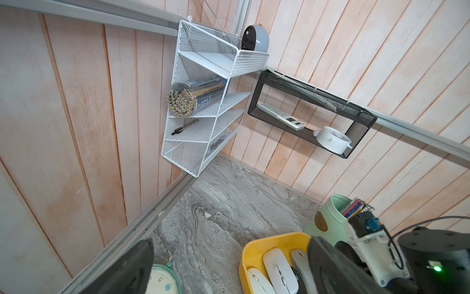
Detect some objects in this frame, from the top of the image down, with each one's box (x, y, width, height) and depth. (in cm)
gray round speaker: [241, 25, 28, 27]; 45.8 cm
white mesh shelf: [169, 92, 84, 26]; 46.0 cm
white remote control: [257, 103, 48, 28]; 56.4 cm
white mesh shelf: [162, 125, 77, 52]; 47.7 cm
yellow plastic bin: [239, 232, 72, 62]; 43.5 cm
white computer mouse: [263, 248, 36, 46]; 37.1 cm
white computer mouse: [291, 249, 27, 45]; 43.3 cm
round green clock: [146, 262, 36, 32]; 33.1 cm

